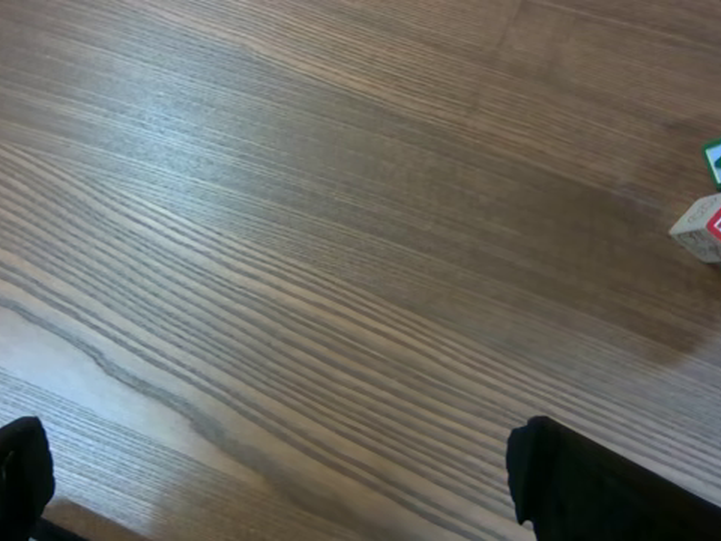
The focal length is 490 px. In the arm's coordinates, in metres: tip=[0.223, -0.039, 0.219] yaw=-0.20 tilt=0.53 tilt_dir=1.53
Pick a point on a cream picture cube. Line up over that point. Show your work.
Cream picture cube: at (718, 230)
Where the gripper would land: (318, 346)
Error right in the image ≈ 0.228 m
Error up in the image ≈ 0.073 m
Image right, in the arm's axes = (cos(yaw), sin(yaw)) = (cos(-0.20), sin(-0.20)) = (0.980, -0.199)
Image up, in the arm's axes = (-sin(yaw), cos(yaw)) = (0.199, 0.980)
Move = error right × image right + error up × image up = 0.228 × (0.980, -0.199) + 0.073 × (0.199, 0.980) = (0.238, 0.026) m
New position = tip + move = (0.223, -0.039) + (0.238, 0.026) = (0.461, -0.013) m
Length of the move = √(0.238² + 0.026²) = 0.239 m
Lined up before moving (within 0.02 m)? 0.239 ≥ 0.02, so no
